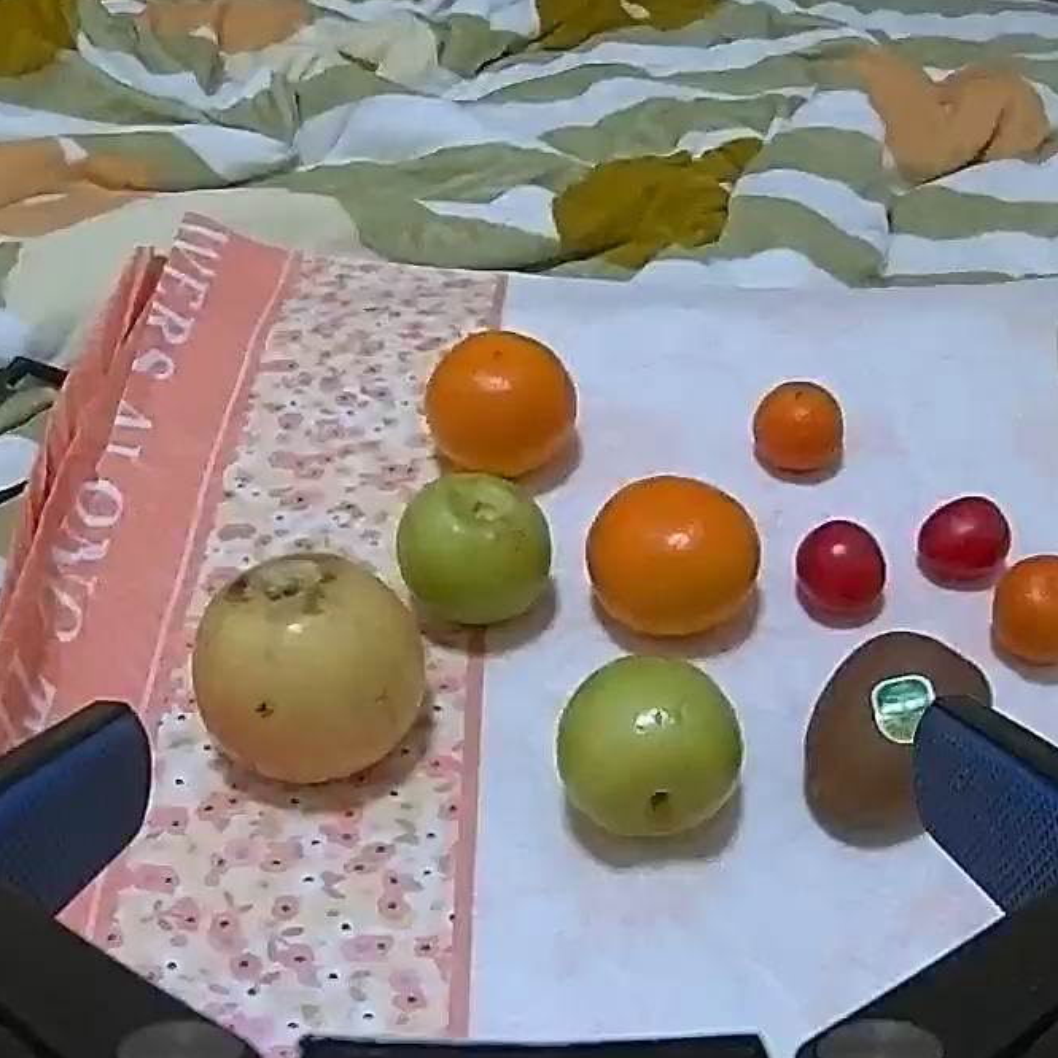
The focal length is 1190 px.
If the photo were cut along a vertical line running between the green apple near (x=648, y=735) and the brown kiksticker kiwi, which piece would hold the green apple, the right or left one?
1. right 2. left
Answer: 2. left
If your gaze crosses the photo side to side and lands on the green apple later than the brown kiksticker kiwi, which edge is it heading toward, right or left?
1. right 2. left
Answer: 2. left
